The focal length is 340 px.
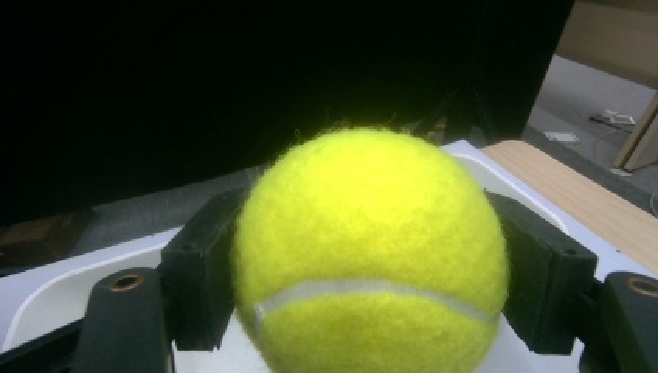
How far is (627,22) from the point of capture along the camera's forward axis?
1322 mm

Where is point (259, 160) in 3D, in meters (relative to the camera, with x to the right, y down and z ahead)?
(-0.250, -0.093, 1.232)

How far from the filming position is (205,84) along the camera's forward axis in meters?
0.97

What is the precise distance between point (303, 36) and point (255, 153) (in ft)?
1.41

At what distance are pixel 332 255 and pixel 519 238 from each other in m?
0.05

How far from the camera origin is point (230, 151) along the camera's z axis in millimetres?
1155

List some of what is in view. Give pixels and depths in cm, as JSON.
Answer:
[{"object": "ball", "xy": [370, 257], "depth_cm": 6.3}]

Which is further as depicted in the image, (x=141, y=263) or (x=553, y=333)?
(x=141, y=263)

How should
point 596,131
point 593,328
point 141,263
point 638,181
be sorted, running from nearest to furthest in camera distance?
1. point 593,328
2. point 141,263
3. point 638,181
4. point 596,131

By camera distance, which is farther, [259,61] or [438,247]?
[259,61]

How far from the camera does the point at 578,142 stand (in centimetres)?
164.7

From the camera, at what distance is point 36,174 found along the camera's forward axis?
97.4cm

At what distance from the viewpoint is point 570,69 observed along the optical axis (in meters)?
2.32

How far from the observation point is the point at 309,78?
107.6 centimetres

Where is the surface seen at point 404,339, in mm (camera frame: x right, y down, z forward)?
(14, 29, 63)

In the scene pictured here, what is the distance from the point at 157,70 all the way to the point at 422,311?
1017mm

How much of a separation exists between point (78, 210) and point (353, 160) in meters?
1.49

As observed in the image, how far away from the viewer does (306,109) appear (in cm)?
115.5
